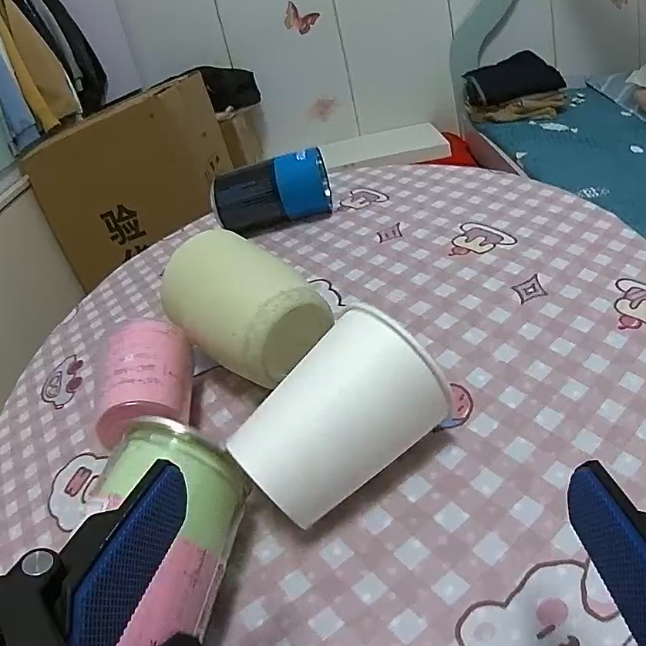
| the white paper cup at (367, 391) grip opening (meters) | 0.058 |
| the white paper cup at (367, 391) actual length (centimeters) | 8.7 |
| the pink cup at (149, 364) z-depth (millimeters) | 245 |
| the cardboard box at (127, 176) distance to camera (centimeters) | 95.5 |
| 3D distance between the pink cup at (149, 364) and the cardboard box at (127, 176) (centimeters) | 91.6 |
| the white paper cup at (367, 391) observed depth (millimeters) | 192 |
